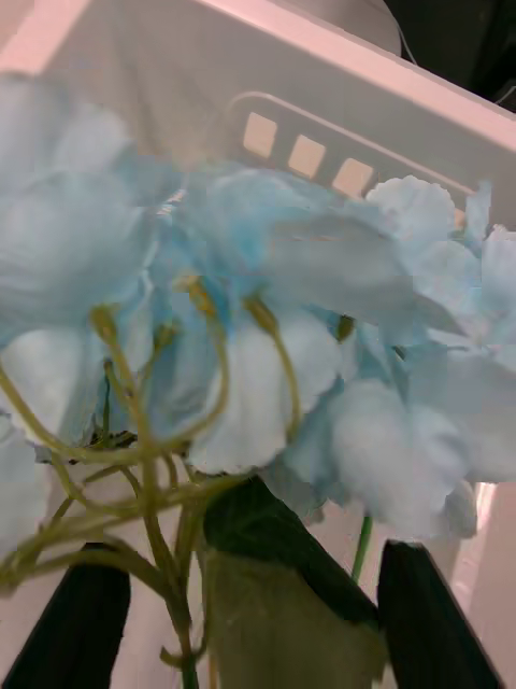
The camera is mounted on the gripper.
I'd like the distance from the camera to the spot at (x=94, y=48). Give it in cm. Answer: 17.4 centimeters
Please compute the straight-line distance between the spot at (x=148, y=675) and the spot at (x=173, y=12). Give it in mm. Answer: 310 millimeters
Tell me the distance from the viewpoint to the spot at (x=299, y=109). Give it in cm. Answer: 18.6 centimeters
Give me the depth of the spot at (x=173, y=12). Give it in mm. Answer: 167 millimeters
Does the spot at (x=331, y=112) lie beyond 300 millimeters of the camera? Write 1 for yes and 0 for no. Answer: 0
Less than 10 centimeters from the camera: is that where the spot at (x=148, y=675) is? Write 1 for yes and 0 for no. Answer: 0
